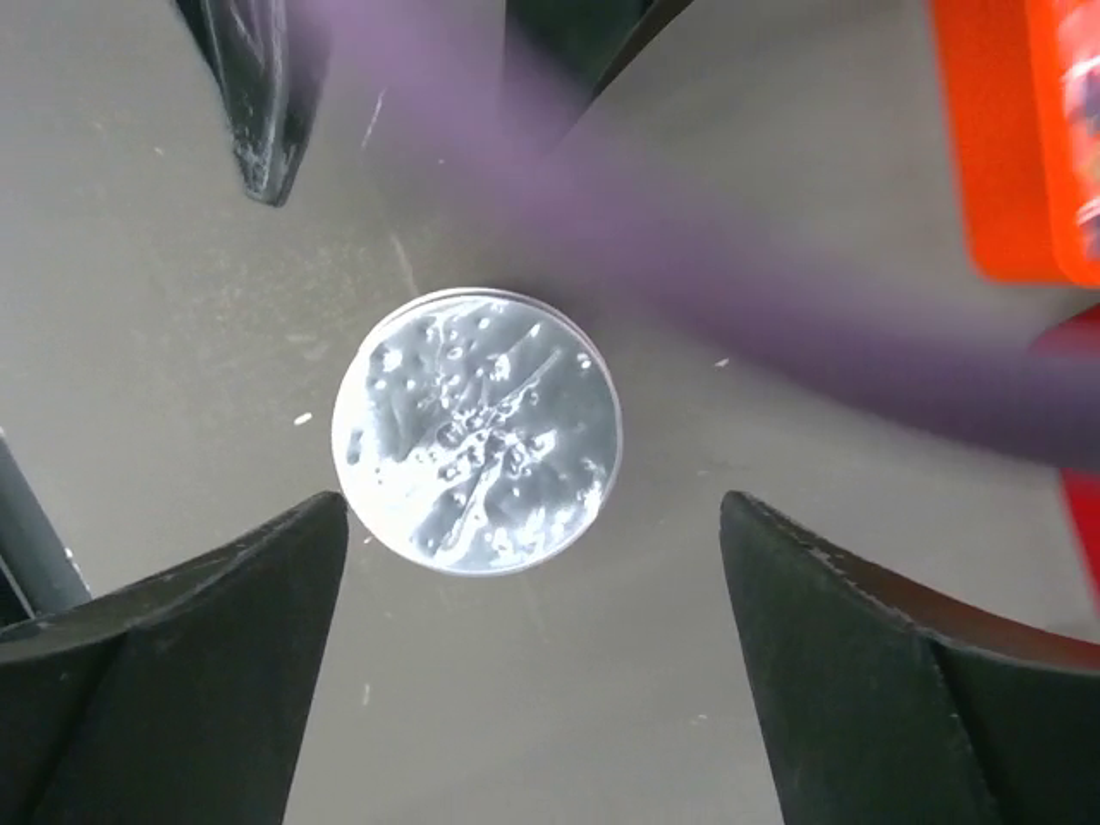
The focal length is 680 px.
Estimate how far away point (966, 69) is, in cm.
27.7
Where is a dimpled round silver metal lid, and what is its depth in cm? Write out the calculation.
Pixel: (478, 421)
Edges: (332, 433), (621, 433)
Apparent size = 621 − 332 = 289 px
Real size ≈ 8.2 cm
Depth = focal length × real size / apparent size = 680 × 8.2 / 289 = 19.3 cm
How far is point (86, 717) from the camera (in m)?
0.064
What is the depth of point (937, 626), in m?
0.080
